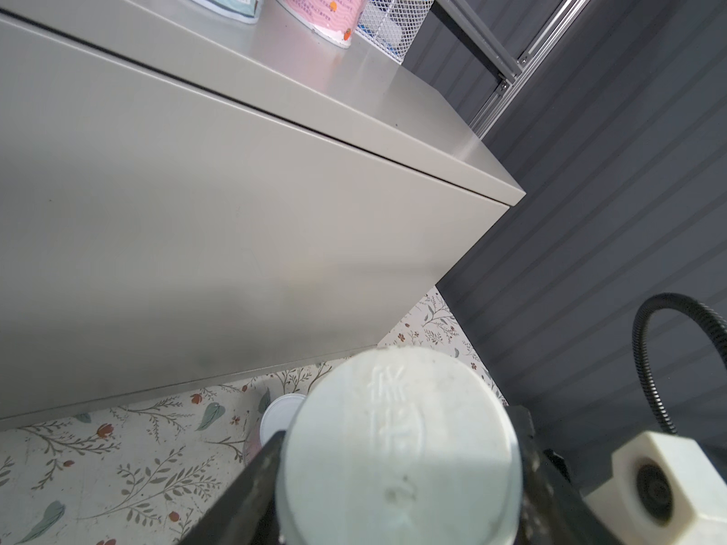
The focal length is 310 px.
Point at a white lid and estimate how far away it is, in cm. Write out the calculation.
Pixel: (400, 457)
Edge pixels: (284, 446), (516, 446)
Apparent size = 516 - 284 = 232 px
Physical size ≈ 6.0 cm
Distance from the camera = focal length * physical size / apparent size = 310 * 6.0 / 232 = 8.0 cm
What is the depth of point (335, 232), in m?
0.259
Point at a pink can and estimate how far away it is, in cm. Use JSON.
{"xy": [339, 19], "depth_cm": 24.5}
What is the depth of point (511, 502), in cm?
7.2
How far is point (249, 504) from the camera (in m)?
0.067
